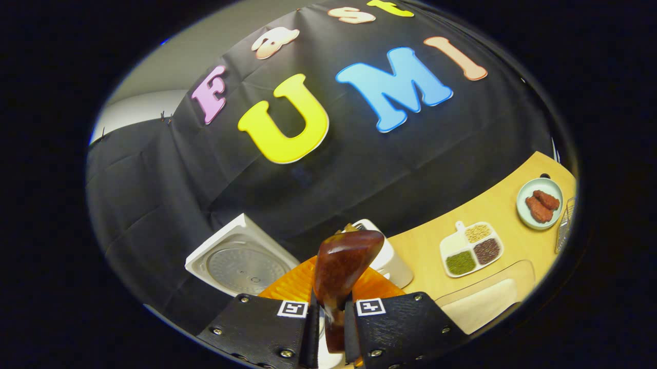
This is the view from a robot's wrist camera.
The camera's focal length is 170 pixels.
Is it more than 10 centimetres from the camera to the wooden spoon @ (342, 266)?
No
what depth is pixel (312, 169) at
55.2 centimetres
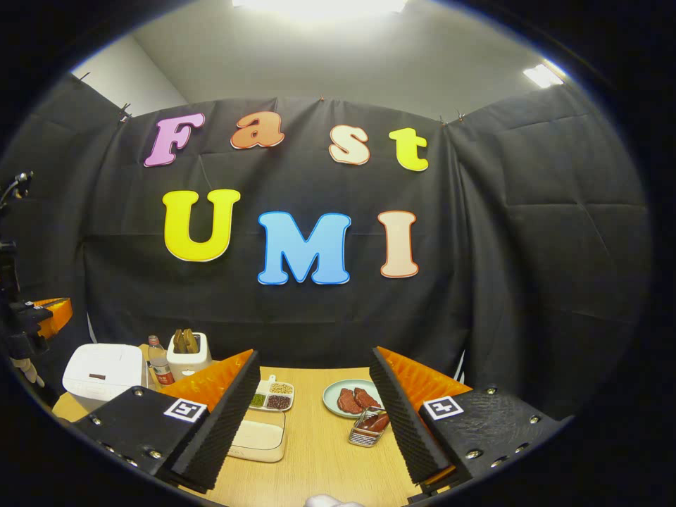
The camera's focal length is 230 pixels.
Is it more than 49 centimetres from the camera to pixel (266, 93)?
Yes
what depth is the toaster @ (190, 360) at
43.7 centimetres
